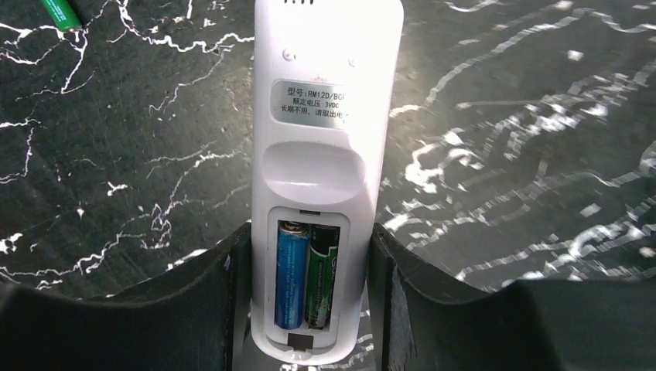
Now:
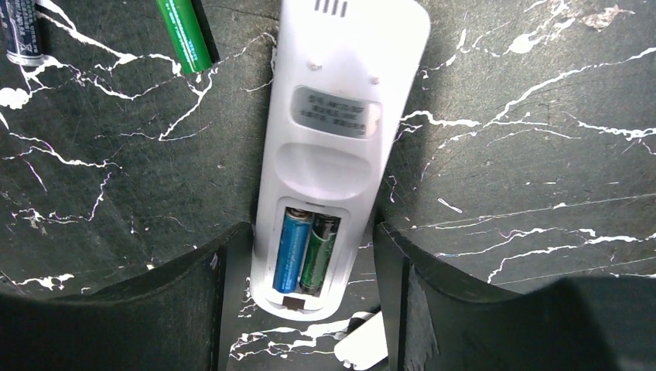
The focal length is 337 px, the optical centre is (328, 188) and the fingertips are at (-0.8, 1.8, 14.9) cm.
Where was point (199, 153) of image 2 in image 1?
[92, 98]
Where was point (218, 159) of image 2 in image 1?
[107, 100]
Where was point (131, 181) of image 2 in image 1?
[49, 132]
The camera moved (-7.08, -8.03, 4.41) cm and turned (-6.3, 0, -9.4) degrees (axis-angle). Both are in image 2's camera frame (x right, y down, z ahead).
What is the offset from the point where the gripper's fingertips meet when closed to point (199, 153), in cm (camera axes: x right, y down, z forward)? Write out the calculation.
In image 1: (92, 98)
Lens distortion: small
Without the rotation = (92, 98) rotated by (6.3, 0, 9.4) degrees = (104, 17)
Shift in y = 17 - 153 = -136 px
Pixels from centre = 17 - 188 = -171 px
Depth = (focal length · move down - pixels from centre · move ahead) / shift = (337 · (-8.03) - (-171) · 4.41) / (-136) = (-2706.11 - (-754.11)) / (-136) = -1952 / (-136) = 14.4 cm
Right of the camera = (x - centre x) · depth / focal length = (199 - 328) · 14.4 / 337 = -5.5 cm
Down from the camera = (y - centre y) · depth / focal length = (153 - 188) · 14.4 / 337 = -1.5 cm
Offset = (right, down, depth) - fingertips = (-5.5, -1.5, 14.4) - (-0.8, 1.8, 14.9) = (-4.7, -3.3, -0.5) cm
Would closing now pinch that exact spot? no
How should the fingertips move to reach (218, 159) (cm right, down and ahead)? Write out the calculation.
In image 1: (107, 100)
Lens distortion: small
Without the rotation = (107, 100) rotated by (6.3, 0, 9.4) degrees = (119, 22)
Shift in y = 22 - 159 = -137 px
Pixels from centre = 22 - 188 = -166 px
Depth = (focal length · move down - pixels from centre · move ahead) / shift = (337 · (-8.03) - (-166) · 4.41) / (-137) = (-2706.11 - (-732.06)) / (-137) = -1974.05 / (-137) = 14.4 cm
Right of the camera = (x - centre x) · depth / focal length = (218 - 328) · 14.4 / 337 = -4.7 cm
Down from the camera = (y - centre y) · depth / focal length = (159 - 188) · 14.4 / 337 = -1.2 cm
Offset = (right, down, depth) - fingertips = (-4.7, -1.2, 14.4) - (-0.8, 1.8, 14.9) = (-3.9, -3.0, -0.5) cm
Would closing now pinch that exact spot? no
